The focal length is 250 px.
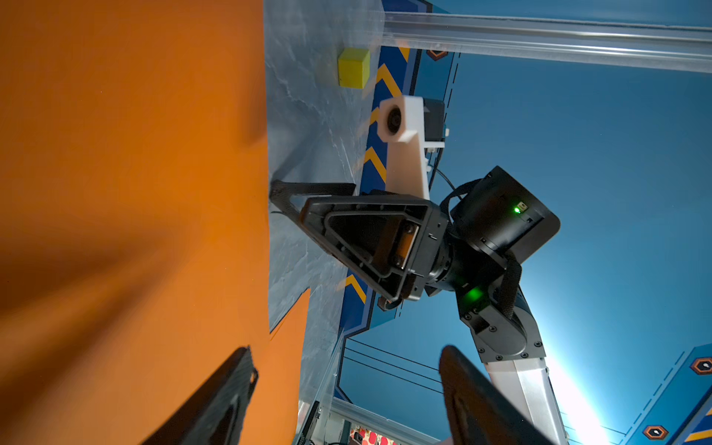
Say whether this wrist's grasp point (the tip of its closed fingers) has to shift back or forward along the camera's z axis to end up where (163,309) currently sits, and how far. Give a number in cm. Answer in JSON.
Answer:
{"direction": "forward", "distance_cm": 2.9}

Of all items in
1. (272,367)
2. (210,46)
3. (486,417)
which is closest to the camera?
(486,417)

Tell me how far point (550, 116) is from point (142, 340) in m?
0.665

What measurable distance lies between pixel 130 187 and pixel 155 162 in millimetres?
13

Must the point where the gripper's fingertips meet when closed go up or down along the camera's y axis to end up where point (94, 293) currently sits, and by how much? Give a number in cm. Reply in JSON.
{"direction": "up", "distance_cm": 2.4}

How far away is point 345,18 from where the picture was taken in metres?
0.272

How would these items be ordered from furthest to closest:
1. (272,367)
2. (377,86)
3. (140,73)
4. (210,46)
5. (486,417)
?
(377,86), (272,367), (210,46), (140,73), (486,417)

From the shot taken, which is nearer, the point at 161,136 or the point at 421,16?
the point at 161,136

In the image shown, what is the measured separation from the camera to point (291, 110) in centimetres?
20.2

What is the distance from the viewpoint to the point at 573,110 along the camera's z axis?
477 mm

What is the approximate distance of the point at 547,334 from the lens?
1.967 feet

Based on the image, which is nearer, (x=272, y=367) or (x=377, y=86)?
(x=272, y=367)

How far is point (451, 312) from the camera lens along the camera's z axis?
654 millimetres

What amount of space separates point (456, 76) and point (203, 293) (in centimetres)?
57.7

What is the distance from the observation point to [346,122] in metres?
0.354

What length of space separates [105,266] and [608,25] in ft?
2.266

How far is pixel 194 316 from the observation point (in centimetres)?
14.6

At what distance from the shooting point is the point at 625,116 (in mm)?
459

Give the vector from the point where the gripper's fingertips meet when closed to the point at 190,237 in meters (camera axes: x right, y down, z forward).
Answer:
(-0.083, -0.041, 0.035)

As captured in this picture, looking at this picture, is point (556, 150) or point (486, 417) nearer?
point (486, 417)

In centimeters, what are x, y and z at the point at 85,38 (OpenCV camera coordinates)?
(-8.0, -5.2, 7.5)

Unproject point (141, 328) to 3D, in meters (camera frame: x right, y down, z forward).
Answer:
(-0.095, 0.047, 0.115)

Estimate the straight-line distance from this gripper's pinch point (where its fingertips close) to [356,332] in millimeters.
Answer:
713

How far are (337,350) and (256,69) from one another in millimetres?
724

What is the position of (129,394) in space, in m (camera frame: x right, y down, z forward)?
(-0.102, 0.076, 0.116)

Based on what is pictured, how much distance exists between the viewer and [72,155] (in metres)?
0.078

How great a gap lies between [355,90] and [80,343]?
365 millimetres
